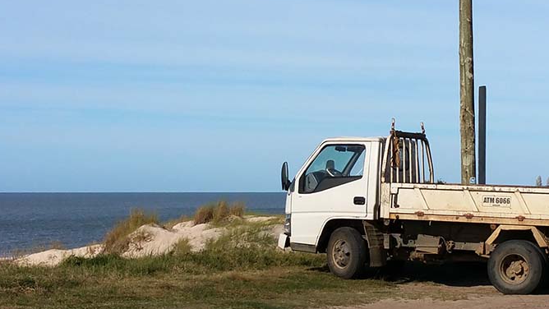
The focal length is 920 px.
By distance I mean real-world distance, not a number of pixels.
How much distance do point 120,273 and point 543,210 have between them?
24.3 ft

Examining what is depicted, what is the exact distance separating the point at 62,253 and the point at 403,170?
11.8 metres

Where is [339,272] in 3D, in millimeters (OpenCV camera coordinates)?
(1178, 2154, 16685)

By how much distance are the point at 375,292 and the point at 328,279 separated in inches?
55.7

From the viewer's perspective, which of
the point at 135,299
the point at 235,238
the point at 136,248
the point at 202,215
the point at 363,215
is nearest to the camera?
the point at 135,299

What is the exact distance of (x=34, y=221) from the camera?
257 ft

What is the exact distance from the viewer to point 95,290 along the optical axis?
47.1ft

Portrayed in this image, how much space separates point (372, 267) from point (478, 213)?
109 inches

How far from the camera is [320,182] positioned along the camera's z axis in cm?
1684

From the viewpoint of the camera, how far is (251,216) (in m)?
31.7

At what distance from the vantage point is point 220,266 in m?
17.6

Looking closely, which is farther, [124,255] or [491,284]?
[124,255]

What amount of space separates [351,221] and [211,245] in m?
5.21

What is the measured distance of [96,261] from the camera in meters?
18.0

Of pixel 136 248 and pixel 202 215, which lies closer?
pixel 136 248

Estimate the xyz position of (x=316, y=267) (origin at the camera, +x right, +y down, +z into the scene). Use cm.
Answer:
(84, 225, 1818)

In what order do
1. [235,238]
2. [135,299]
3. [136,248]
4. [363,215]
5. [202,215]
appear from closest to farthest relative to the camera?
1. [135,299]
2. [363,215]
3. [235,238]
4. [136,248]
5. [202,215]

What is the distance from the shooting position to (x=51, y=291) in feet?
46.2

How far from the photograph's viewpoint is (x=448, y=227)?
1566 centimetres

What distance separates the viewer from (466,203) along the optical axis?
1503cm

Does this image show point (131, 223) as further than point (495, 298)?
Yes

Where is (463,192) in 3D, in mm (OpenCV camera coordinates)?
(3120, 632, 15055)

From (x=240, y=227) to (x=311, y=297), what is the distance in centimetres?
1079
